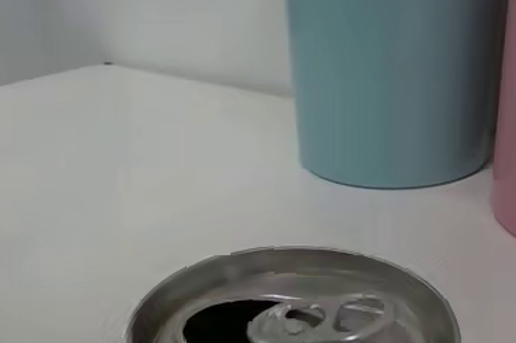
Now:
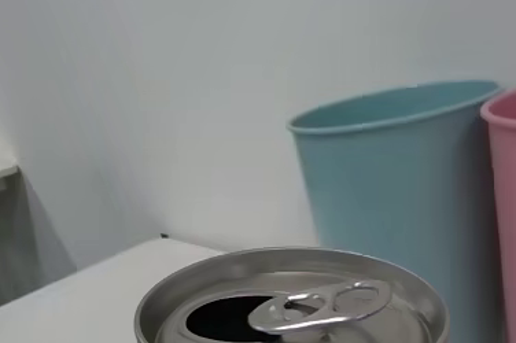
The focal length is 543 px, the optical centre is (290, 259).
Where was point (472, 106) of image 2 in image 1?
out of view
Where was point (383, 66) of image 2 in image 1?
out of view
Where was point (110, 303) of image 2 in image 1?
[40, 115]
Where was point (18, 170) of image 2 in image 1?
out of view
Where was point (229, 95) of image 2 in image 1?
out of view
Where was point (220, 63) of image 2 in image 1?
out of view
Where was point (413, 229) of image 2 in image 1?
out of view
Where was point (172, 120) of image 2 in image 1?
out of view
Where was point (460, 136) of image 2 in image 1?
out of view
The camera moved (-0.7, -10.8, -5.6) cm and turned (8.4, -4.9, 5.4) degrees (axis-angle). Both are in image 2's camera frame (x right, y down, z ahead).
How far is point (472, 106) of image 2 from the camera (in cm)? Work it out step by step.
Same point in image 1: out of view, so can't triangulate
Depth ≈ 34.2 cm
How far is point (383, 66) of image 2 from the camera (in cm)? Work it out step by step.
Same point in image 1: out of view, so can't triangulate
Depth ≈ 50.1 cm
